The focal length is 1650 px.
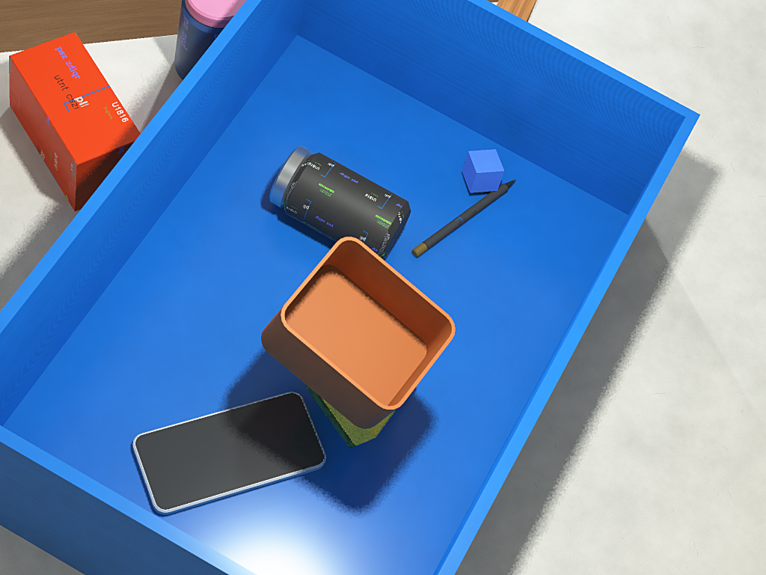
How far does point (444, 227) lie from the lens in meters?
1.571

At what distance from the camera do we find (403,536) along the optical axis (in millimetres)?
1415

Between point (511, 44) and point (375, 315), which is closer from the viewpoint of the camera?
point (375, 315)

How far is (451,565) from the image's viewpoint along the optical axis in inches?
48.43

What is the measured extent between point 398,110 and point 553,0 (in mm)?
239

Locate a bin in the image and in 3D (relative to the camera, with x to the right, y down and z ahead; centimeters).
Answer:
(358, 333), at (-2.1, 3.9, 139.0)

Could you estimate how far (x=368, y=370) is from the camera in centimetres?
138.2

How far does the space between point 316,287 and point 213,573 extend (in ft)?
0.942

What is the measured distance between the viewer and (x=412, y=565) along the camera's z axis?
4.605 ft

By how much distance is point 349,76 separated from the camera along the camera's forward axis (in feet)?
5.413

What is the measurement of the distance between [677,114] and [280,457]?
0.471 metres

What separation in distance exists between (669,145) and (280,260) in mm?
374

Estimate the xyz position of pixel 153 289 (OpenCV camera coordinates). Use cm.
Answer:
(-20.7, 0.2, 148.9)

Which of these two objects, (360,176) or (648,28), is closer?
(360,176)

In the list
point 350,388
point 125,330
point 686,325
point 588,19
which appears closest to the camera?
point 350,388

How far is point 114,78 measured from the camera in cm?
160.0

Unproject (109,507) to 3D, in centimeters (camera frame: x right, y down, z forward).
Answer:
(-20.0, 16.1, 120.7)

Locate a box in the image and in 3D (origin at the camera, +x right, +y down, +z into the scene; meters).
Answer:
[69, 114], at (-0.280, -0.154, 1.475)

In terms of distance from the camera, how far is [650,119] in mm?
1511
